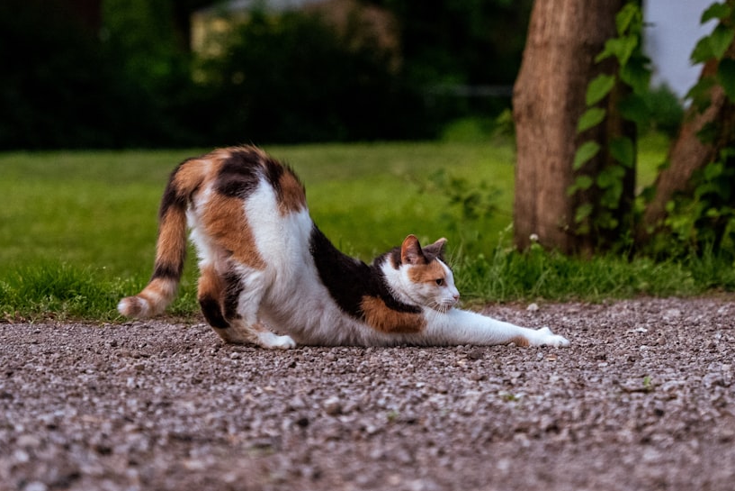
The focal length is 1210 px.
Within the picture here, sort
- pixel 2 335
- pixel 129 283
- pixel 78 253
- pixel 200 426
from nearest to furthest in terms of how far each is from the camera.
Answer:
pixel 200 426 < pixel 2 335 < pixel 129 283 < pixel 78 253

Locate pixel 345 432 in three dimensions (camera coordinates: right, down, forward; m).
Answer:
(-0.06, 0.54, 3.48)

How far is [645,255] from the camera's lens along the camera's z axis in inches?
277

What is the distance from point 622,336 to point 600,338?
4.3 inches

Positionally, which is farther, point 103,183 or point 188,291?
point 103,183

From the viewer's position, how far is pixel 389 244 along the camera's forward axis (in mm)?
8045

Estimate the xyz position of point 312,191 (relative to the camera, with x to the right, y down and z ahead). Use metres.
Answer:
(-0.58, -0.57, 12.87)

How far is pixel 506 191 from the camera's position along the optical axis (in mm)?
11464

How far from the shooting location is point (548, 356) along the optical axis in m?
4.60

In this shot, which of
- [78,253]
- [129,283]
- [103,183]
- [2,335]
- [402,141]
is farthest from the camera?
[402,141]

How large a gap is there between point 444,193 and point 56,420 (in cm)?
424

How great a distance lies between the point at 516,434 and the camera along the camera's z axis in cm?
349

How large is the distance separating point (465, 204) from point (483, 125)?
17.0m

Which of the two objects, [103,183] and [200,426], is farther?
[103,183]

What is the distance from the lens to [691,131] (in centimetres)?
705

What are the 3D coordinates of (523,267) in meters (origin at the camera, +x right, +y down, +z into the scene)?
(0.83, 0.12, 6.54)

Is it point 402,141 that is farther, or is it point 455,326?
point 402,141

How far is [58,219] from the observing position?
10.4 metres

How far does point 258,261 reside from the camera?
445 cm

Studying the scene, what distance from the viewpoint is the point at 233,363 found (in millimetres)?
4353

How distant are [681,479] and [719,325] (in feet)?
8.31

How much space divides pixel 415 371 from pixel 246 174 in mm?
972

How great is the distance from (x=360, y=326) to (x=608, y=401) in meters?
1.22
